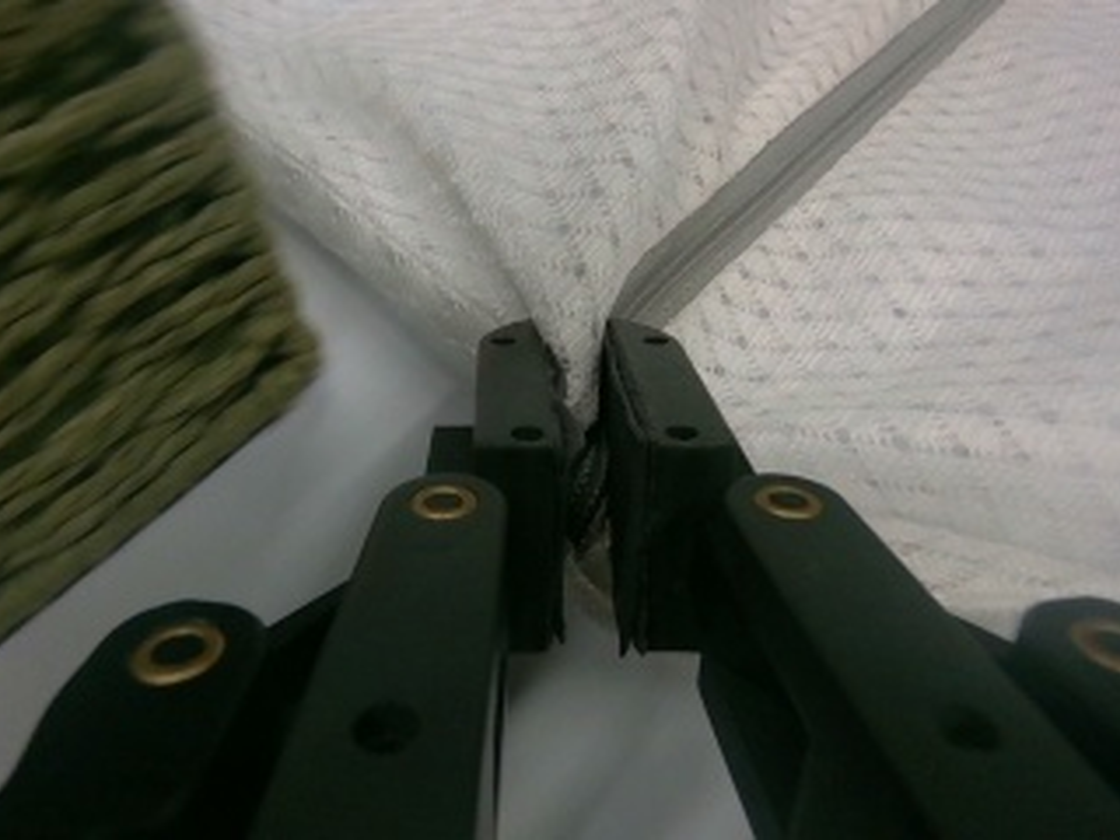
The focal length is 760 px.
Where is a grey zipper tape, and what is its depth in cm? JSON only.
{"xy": [708, 239], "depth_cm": 13.0}
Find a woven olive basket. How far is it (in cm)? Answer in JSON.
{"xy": [47, 344], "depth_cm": 8.1}
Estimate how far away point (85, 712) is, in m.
0.054
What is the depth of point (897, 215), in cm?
14.2
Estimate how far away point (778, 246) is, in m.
0.134
